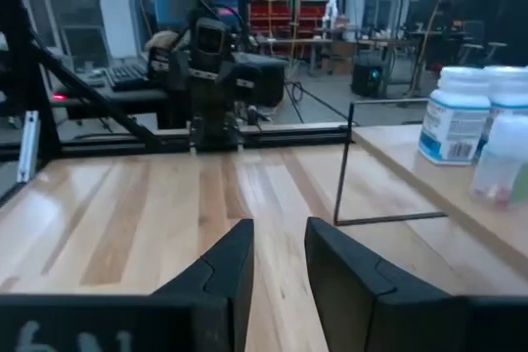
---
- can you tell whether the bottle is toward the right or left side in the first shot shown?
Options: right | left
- right
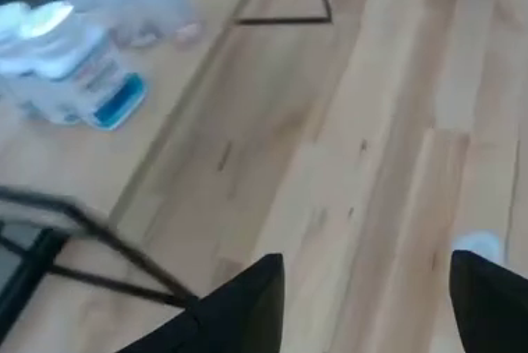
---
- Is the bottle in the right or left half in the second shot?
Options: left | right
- left
